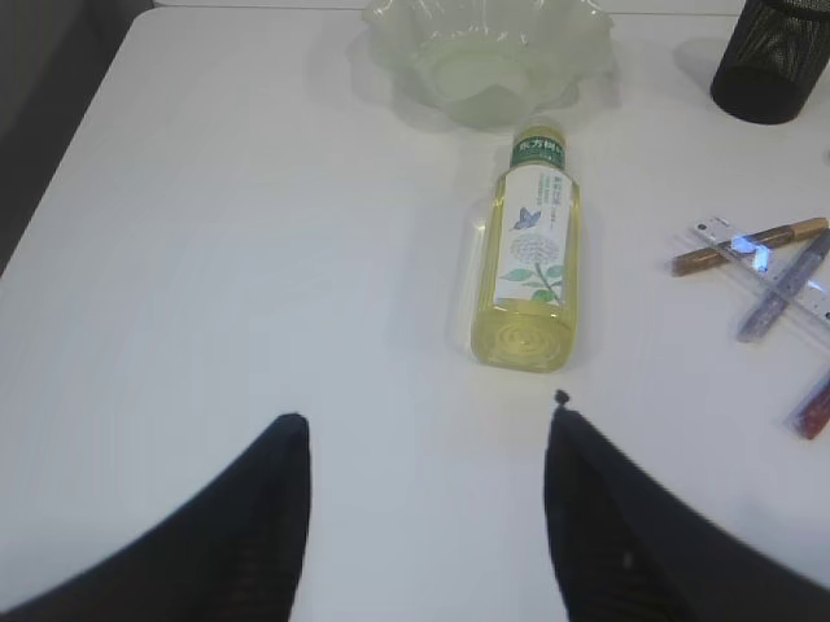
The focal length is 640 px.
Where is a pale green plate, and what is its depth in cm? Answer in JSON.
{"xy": [484, 53], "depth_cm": 61.9}
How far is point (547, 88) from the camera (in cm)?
56.2
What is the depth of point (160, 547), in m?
0.076
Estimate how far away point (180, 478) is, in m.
0.356
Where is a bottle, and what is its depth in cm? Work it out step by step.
Position in the image: (525, 250)
Edges: (484, 240), (579, 254)
Size in the image = √((579 − 484)² + (254 − 240)²) = 96 px
Actual size ≈ 5.9 cm
Distance from the camera = focal length × actual size ÷ size in the image = 640 × 5.9 ÷ 96 = 39.3 cm
